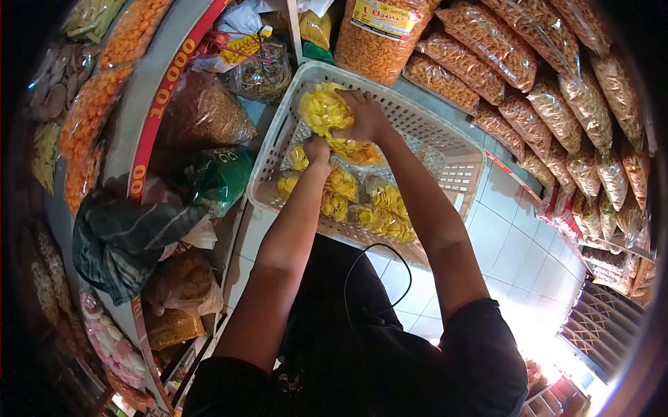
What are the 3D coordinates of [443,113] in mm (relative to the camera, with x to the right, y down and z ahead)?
(322, -272, 538)

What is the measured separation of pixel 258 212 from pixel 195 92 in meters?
0.503

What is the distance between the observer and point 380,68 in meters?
0.421

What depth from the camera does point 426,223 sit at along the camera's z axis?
1.093 feet

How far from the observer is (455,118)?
1.791ft

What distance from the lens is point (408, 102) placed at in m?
0.497

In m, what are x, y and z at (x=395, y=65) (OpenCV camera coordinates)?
(0.138, -0.323, 0.405)

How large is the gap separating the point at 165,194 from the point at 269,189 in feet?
1.038

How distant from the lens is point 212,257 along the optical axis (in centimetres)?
57.7

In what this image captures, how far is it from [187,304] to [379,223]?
64.9 cm

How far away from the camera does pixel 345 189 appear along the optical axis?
2.029 feet

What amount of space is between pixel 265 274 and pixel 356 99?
392 millimetres

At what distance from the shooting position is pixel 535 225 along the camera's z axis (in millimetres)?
803

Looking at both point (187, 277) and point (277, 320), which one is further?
point (187, 277)

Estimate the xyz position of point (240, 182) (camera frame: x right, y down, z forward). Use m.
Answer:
(-0.225, -0.052, 0.468)

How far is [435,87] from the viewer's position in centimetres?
46.1

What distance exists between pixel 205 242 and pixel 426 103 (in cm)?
67.9

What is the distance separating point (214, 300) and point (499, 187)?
4.035ft

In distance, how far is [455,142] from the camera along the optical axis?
57.1cm

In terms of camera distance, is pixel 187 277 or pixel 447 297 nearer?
pixel 447 297
